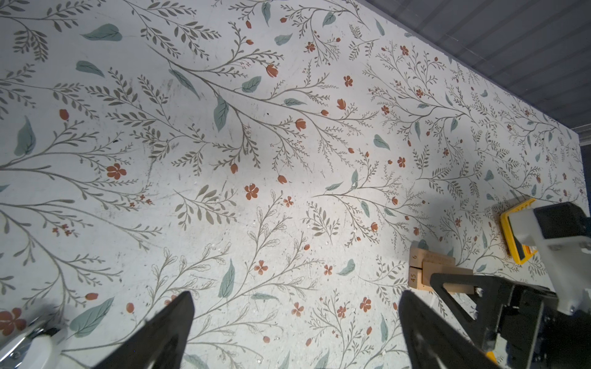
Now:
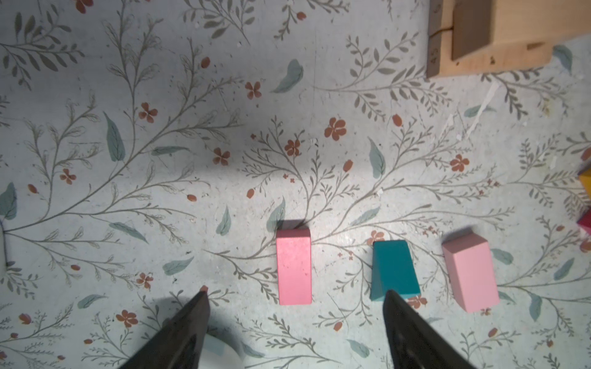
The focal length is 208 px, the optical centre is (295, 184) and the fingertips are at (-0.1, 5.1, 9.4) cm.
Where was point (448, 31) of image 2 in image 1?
[420, 269]
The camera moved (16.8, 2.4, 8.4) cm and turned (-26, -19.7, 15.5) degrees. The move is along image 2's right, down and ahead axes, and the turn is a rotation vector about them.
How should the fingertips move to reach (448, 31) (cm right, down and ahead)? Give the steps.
In image 1: (420, 269)
Lens distortion: small
Corrected for the turn = (420, 269) rotated by (26, 19.7, -15.5) degrees = (550, 124)
Parallax in x = 550 − 448 = 102 px
Pixels from centre = 550 − 295 = 255 px
Depth = (focal length × move right − pixels from centre × move ahead) / parallax = (208 × 16.8 − 255 × 8.4) / 102 = (3494.4 − 2142) / 102 = 1352.4 / 102 = 13.3 cm
Right of the camera ≈ 9.8 cm
Down from the camera ≈ -9.2 cm
From the fingertips = (right, down, depth) − fingertips = (9.8, -9.2, 13.3) − (-0.1, 5.1, 9.4) = (9.9, -14.3, 3.9) cm
Between the fingers? no
